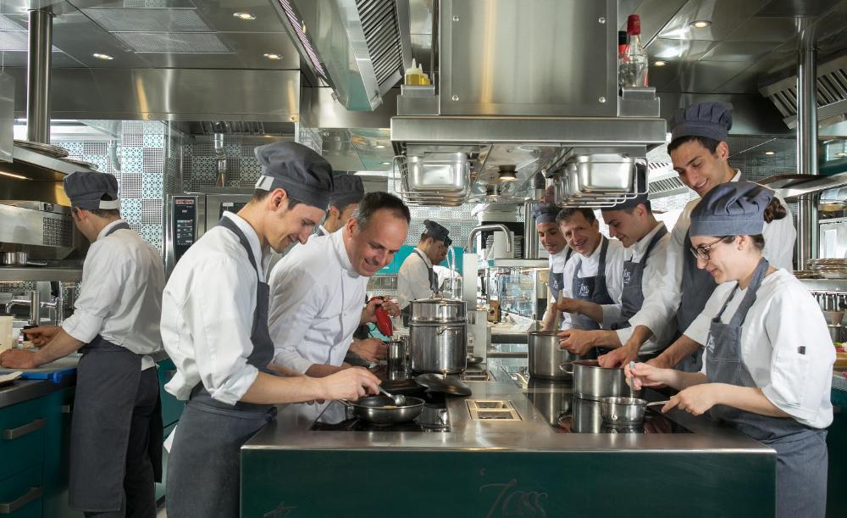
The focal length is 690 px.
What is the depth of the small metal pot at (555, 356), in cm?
286.7
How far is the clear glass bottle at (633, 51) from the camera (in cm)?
245.7
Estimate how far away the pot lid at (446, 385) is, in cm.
238.5
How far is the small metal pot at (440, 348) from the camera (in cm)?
263.3
